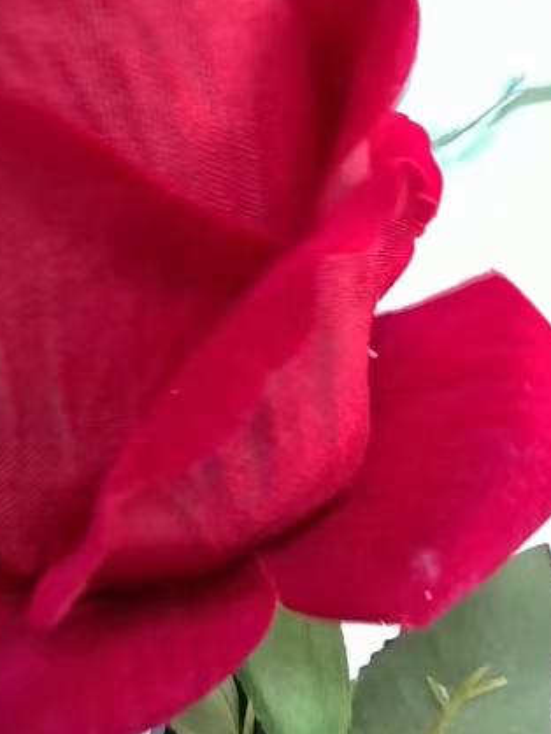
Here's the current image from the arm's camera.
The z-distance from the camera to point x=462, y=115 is 54.2 centimeters.
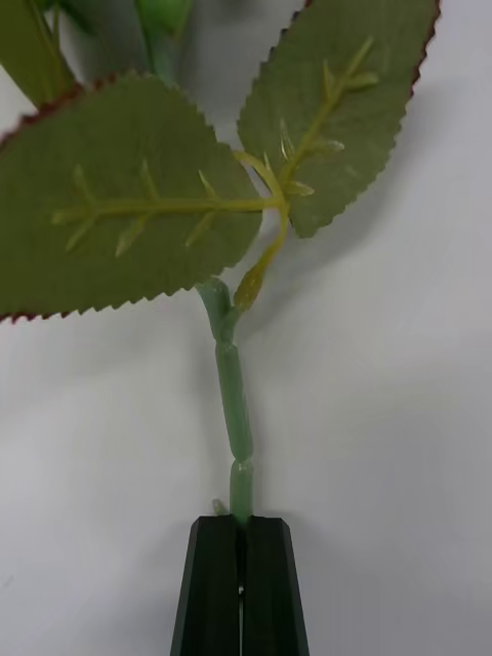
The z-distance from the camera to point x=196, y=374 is 11.0 centimeters.
